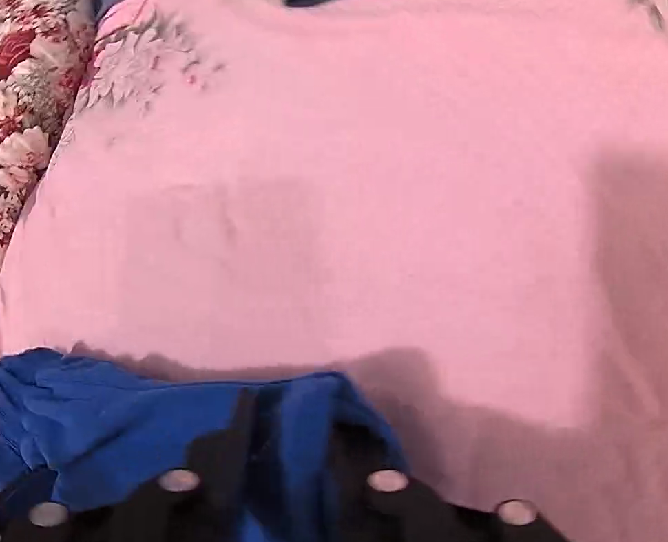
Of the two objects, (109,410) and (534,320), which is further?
(109,410)

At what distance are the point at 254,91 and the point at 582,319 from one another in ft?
0.666

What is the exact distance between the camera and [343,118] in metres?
0.182

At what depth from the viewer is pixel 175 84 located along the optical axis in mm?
285

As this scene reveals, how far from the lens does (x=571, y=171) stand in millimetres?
122

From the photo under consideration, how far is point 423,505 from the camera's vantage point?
69 millimetres

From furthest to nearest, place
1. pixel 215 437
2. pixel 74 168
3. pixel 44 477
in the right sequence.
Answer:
pixel 74 168 > pixel 44 477 > pixel 215 437

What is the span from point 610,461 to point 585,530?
20mm

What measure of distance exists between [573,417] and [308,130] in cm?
16.0

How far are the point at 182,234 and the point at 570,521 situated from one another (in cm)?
21.3

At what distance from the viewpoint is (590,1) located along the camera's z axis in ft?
0.435

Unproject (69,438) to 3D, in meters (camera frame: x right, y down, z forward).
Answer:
(-0.123, 0.079, 0.160)

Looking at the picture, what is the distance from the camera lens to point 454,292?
0.131 metres

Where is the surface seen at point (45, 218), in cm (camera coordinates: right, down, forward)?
(-28.9, -5.8, 35.6)

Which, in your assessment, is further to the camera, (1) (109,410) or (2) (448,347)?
(1) (109,410)

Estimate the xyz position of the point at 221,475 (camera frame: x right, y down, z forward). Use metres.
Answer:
(-0.022, 0.041, 0.076)

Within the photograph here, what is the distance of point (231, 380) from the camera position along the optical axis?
16.2cm

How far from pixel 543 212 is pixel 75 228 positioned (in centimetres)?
33.2

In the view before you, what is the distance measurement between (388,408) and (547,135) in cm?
10.7

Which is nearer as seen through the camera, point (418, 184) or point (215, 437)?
point (215, 437)

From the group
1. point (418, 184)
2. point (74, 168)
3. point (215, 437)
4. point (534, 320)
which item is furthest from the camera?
point (74, 168)

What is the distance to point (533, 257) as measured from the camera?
0.398 feet

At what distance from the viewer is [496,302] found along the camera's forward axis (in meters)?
0.122
